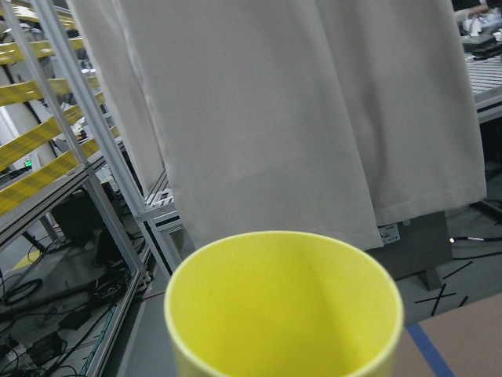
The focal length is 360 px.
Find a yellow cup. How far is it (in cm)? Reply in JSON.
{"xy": [342, 330], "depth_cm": 14.9}
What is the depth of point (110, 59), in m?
0.930
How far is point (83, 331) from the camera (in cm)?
178.8
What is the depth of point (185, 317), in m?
0.132
